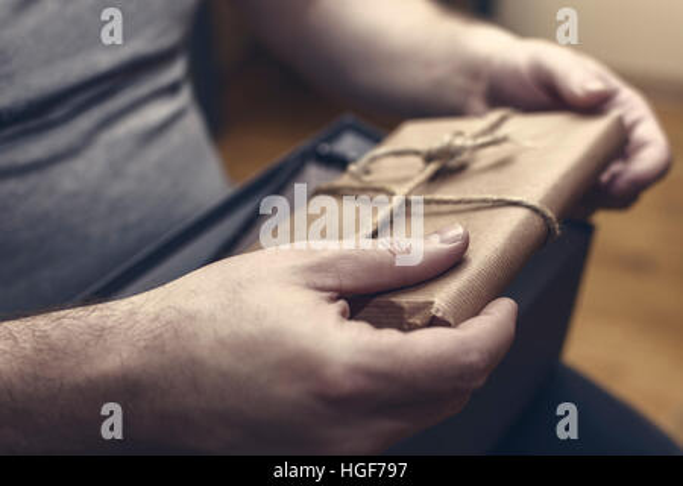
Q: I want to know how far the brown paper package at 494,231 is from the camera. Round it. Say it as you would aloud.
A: Forty-four centimetres
